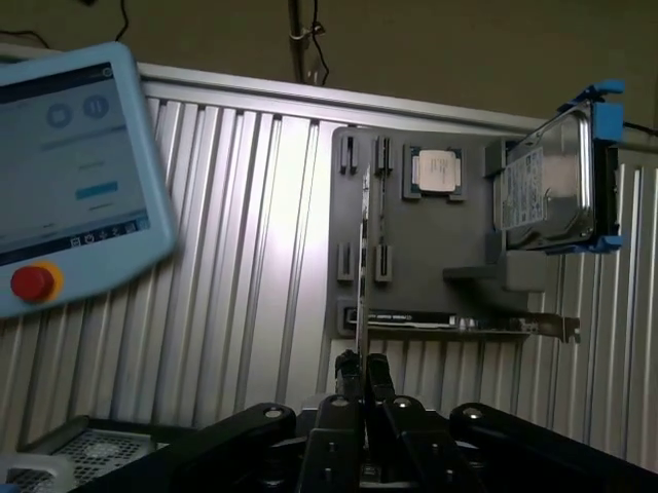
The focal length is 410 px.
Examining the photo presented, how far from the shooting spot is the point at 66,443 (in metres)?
0.33

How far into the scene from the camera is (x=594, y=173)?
26.5cm

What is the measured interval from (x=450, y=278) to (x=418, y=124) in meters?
0.17

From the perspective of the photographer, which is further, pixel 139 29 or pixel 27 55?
pixel 139 29

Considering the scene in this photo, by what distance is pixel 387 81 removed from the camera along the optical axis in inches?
51.72

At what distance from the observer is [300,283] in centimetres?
40.3

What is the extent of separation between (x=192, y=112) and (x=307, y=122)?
0.385ft

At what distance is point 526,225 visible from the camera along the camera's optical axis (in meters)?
0.34

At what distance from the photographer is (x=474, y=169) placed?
0.41 meters

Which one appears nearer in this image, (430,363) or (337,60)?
(430,363)

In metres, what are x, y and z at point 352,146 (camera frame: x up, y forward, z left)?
(0.103, 0.397, -0.023)

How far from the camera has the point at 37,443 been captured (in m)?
0.31

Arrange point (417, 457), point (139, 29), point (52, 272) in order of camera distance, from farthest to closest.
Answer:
point (139, 29) > point (52, 272) > point (417, 457)

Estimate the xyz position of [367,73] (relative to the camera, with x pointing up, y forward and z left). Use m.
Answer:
(0.579, 1.312, -0.128)

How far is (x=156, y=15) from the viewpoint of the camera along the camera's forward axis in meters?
1.29

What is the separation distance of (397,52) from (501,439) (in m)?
1.43

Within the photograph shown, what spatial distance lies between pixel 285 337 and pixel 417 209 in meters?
0.18
